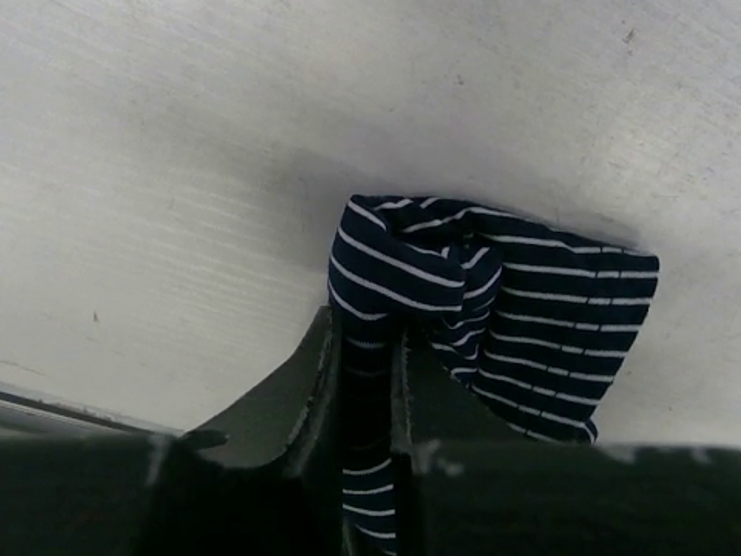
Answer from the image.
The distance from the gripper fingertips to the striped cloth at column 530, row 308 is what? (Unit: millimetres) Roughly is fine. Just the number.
40
